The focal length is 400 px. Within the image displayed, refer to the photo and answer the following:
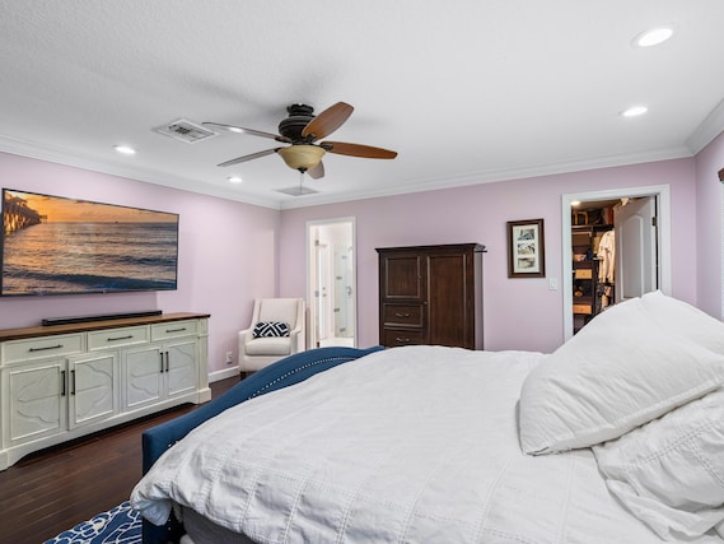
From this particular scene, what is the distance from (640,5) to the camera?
5.48 ft

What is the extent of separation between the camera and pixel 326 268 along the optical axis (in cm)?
706

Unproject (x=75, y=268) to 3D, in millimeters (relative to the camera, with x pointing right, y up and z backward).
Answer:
(-2473, 32, -3390)

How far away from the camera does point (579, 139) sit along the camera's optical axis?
10.8 ft

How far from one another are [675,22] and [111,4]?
7.85 feet

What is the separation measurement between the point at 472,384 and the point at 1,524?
250 cm

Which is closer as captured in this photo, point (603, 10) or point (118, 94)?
point (603, 10)

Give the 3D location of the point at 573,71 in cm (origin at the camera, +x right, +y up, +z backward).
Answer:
(116, 109, -221)

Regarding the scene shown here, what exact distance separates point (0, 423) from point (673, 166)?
5603 mm

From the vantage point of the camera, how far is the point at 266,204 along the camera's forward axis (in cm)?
551

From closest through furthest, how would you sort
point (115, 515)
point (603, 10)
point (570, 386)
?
point (570, 386), point (603, 10), point (115, 515)

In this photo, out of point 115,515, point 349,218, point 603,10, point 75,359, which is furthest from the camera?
point 349,218

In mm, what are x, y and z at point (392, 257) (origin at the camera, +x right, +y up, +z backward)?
(333, 153, -4383)

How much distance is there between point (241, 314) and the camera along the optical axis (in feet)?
16.9

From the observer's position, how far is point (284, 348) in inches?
180

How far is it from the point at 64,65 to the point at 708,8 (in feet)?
9.83

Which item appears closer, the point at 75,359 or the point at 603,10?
the point at 603,10

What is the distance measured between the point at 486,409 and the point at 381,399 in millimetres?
395

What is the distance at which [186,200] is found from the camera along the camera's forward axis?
177 inches

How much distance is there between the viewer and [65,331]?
9.66ft

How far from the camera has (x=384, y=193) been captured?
4.95 m

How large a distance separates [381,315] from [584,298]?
342 cm

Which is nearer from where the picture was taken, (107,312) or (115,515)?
(115,515)
